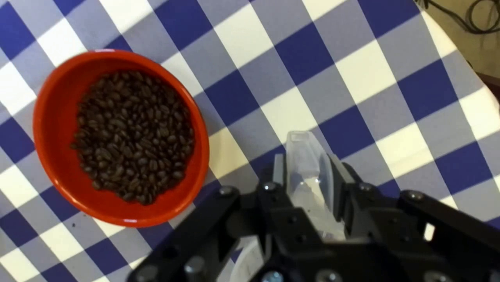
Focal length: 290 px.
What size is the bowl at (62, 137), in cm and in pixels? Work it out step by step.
Real size ≈ 16.7 cm
Edges: (71, 57), (170, 219)
Size in pixels = √((170 − 71)² + (219 − 57)²) = 190 px
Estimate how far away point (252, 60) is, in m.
0.28
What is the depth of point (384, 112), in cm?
28.4
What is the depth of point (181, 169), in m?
0.30
